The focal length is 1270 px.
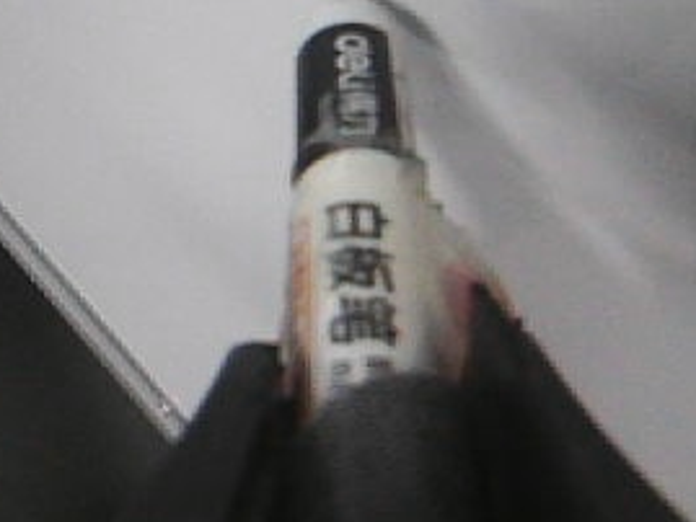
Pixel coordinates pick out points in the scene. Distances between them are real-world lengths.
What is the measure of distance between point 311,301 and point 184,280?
197 millimetres

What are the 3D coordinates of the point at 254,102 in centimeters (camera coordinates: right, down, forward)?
(-1.8, -3.1, 24.4)

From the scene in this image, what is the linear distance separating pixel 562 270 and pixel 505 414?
0.100 meters

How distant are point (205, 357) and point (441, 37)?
0.539ft

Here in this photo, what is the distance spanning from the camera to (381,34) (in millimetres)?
171

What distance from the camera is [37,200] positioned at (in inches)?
14.87

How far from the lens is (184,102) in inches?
10.52

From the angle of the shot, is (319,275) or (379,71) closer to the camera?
(319,275)

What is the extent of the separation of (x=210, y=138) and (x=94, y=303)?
131 millimetres

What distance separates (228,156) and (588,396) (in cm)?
9.5

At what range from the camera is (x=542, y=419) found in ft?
0.311

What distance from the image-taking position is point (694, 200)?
167 mm

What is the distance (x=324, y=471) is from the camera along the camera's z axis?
0.300 ft

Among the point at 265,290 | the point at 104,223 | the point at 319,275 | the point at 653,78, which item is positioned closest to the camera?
the point at 319,275

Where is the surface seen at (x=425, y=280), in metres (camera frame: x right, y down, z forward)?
(0.008, 0.002, 0.127)

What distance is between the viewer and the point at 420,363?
0.108 meters

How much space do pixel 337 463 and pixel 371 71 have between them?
0.080m

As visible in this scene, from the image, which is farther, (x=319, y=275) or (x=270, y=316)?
(x=270, y=316)

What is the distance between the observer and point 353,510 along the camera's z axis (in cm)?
8.7

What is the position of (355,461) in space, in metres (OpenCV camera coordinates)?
(0.001, 0.014, 0.093)

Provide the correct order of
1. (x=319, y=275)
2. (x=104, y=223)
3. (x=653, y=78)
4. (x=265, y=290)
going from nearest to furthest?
(x=319, y=275)
(x=653, y=78)
(x=265, y=290)
(x=104, y=223)

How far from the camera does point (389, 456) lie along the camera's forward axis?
94mm
